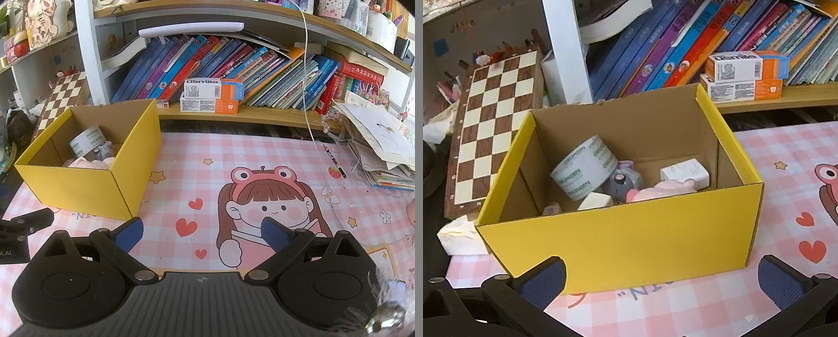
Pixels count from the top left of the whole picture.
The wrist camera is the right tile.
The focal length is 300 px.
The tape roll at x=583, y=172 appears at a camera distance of 36.0cm.
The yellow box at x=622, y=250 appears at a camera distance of 25.1cm.
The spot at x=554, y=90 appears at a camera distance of 51.3cm.
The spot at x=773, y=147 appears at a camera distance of 44.5cm.
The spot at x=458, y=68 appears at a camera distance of 66.1cm.
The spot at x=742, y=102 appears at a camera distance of 49.7cm.
